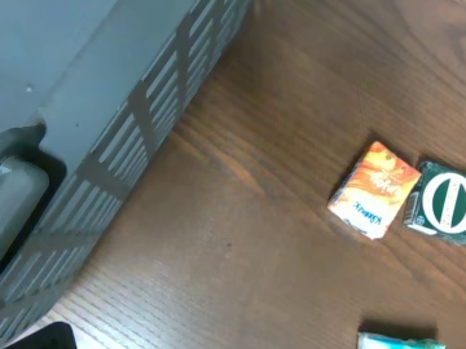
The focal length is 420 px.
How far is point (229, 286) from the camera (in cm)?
37.0
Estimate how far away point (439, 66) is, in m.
0.433
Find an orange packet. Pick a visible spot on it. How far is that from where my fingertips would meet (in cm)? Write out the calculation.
Where the fingertips would meet: pixel (272, 348), depth ≈ 9.5 cm
Orange packet: pixel (369, 198), depth ≈ 36.9 cm
Forward = object depth - fingertip depth = 36.9 - 9.5 = 27.4 cm
Right of the fingertips ≈ 8.2 cm
Down from the fingertips ≈ -3.5 cm
Distance = sqrt(forward^2 + right^2 + down^2) = sqrt(27.4^2 + 8.2^2 + (-3.5)^2) = 28.8 cm
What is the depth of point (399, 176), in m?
0.376
